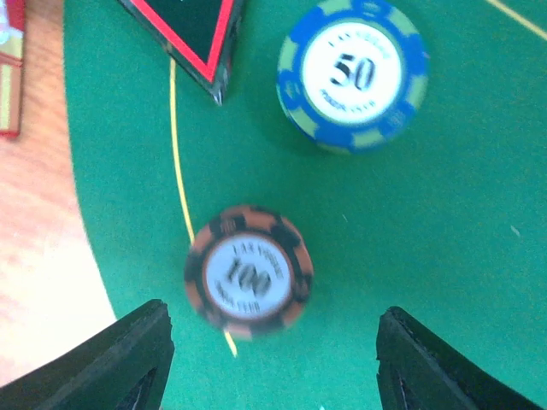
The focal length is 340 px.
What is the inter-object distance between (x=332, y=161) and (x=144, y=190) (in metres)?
0.06

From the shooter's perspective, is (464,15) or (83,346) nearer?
(83,346)

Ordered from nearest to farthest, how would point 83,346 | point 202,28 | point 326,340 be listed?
point 83,346 → point 202,28 → point 326,340

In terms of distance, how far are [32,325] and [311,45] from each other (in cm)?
13.5

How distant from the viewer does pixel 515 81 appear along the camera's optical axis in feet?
0.34

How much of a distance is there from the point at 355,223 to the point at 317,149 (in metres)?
0.03

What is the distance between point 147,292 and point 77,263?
0.090ft

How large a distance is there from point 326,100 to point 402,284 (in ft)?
0.22

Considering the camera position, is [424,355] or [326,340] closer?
[424,355]

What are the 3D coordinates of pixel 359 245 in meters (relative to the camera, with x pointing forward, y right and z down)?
(0.113, 0.029, 0.014)

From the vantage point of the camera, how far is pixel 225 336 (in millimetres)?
119

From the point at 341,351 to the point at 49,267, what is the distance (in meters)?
0.11

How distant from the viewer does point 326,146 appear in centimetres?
9.4

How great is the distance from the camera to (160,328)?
84 millimetres

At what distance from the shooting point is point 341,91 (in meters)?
0.09

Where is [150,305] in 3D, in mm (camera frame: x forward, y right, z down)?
(86, -32, 26)

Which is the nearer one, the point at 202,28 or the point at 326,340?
the point at 202,28

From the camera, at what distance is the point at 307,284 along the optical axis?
0.333ft

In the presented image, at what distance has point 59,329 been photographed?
0.12m

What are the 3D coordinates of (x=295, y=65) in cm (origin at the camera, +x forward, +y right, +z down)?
(8.9, 0.6, -3.7)

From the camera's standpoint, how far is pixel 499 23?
102mm

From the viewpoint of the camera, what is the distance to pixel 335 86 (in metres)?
0.09

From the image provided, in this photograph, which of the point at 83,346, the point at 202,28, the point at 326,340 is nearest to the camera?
the point at 83,346
